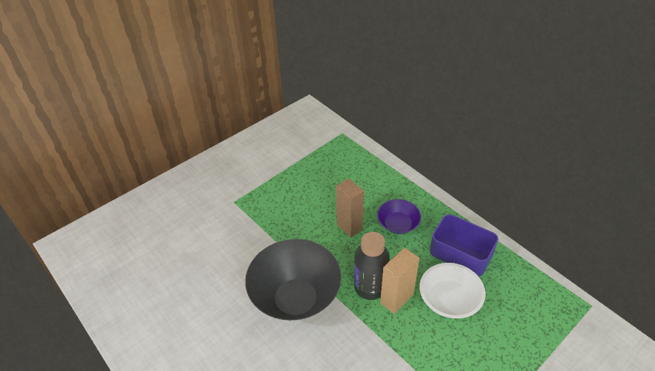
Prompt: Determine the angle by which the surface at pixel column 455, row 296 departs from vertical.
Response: roughly 90°

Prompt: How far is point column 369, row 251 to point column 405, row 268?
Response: roughly 50 millimetres

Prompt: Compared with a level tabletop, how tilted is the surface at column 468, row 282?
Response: roughly 59°

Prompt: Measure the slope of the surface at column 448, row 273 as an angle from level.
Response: roughly 59°

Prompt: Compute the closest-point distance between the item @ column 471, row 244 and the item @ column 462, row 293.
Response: roughly 9 millimetres

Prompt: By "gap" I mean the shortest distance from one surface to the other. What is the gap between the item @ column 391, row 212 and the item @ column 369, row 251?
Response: roughly 66 millimetres

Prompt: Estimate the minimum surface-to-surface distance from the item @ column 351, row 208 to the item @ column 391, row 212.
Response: roughly 24 millimetres

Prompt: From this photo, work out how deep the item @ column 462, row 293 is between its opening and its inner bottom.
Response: roughly 20 millimetres

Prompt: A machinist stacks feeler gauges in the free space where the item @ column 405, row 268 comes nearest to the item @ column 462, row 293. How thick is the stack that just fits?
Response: roughly 6 millimetres

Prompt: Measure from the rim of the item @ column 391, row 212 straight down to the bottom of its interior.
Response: roughly 16 millimetres

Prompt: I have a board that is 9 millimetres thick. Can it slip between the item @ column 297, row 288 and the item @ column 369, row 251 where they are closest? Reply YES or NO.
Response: YES

